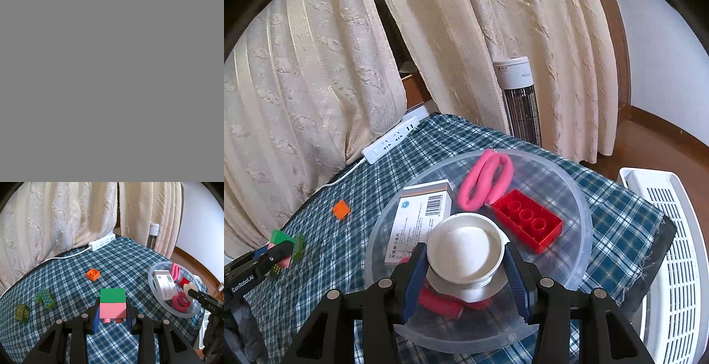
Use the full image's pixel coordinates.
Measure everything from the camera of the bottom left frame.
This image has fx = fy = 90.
For the orange brick at pixel (93, 274), the width is 3.9 cm.
In the comparison between the pink block at pixel (112, 310) and the medicine box at pixel (164, 285), the closer to the camera is the pink block.
The z-distance from the camera to the checked tablecloth at pixel (73, 271) is 30.9 cm.
